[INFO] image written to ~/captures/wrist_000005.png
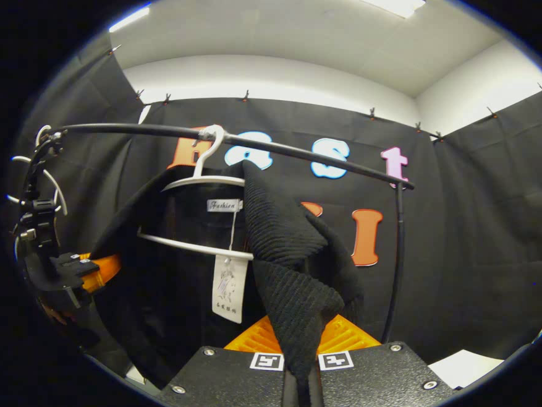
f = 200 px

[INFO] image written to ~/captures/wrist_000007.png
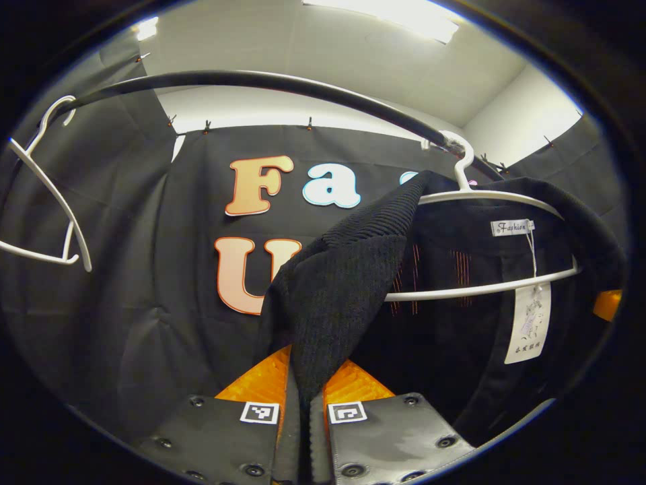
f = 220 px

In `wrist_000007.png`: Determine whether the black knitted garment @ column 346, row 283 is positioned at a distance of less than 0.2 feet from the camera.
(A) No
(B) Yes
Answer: A
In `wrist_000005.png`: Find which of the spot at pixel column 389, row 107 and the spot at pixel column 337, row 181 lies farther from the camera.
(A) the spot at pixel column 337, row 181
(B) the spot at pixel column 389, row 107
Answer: B
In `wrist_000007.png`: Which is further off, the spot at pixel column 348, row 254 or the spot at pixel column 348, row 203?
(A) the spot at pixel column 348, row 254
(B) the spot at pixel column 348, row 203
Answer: B
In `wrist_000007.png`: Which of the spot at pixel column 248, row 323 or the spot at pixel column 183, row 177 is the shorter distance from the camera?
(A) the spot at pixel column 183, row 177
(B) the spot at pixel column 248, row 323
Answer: B
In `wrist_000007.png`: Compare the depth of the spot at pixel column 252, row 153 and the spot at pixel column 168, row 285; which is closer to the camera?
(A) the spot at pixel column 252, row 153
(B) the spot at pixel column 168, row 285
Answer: B
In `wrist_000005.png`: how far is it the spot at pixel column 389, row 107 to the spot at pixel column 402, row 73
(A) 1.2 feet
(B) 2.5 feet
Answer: B
